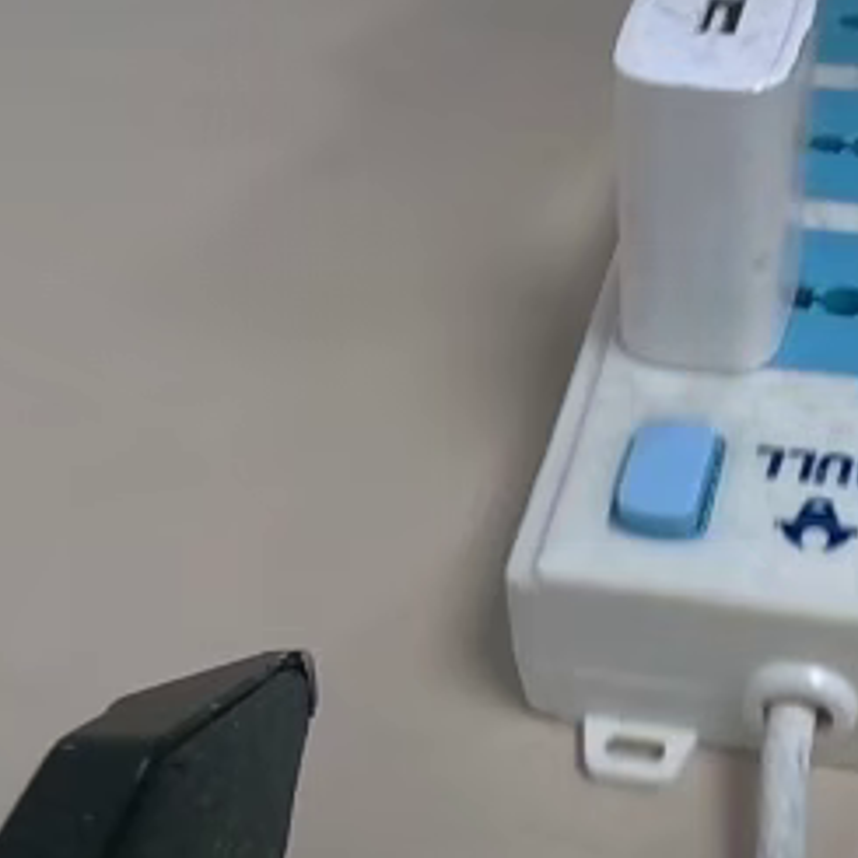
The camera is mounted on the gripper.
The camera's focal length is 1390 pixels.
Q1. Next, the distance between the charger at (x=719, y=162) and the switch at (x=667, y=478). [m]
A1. 0.039 m.

